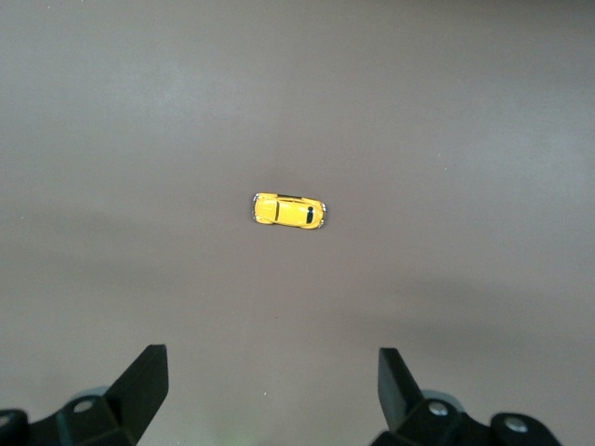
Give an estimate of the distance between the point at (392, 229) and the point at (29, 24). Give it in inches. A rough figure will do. From the point at (392, 229) to the point at (29, 24) it is 26 in.
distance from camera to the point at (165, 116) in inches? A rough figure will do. The point at (165, 116) has a depth from the camera of 22 in.
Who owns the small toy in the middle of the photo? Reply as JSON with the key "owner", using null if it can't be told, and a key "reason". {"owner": null, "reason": "The photo doesn't show who owns it."}
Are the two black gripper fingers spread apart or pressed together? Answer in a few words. Spread apart
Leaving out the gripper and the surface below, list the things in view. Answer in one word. Car
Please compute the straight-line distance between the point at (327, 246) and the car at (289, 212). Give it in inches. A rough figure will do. The real-world distance between the point at (327, 246) and the car at (289, 212) is approximately 4 in.
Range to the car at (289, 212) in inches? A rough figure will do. The distance between the camera and the car at (289, 212) comes out to 21 in.
